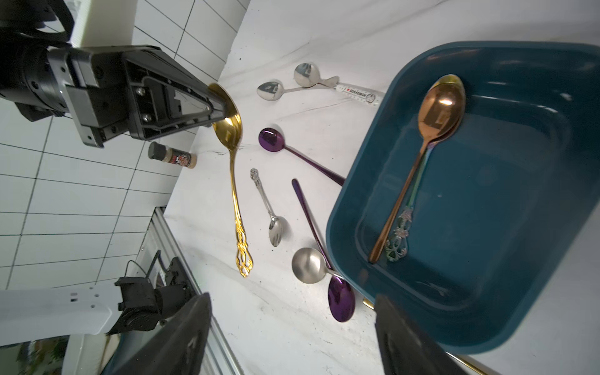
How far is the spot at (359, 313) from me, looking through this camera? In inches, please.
10.8 inches
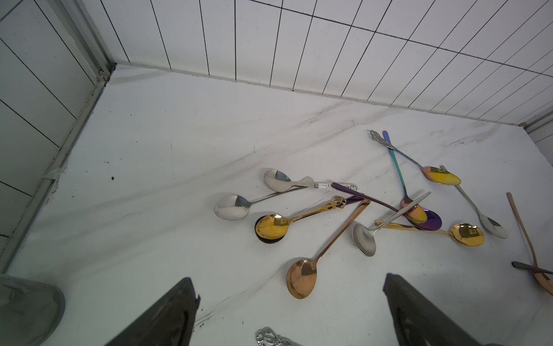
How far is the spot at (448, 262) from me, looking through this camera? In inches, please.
13.2 inches
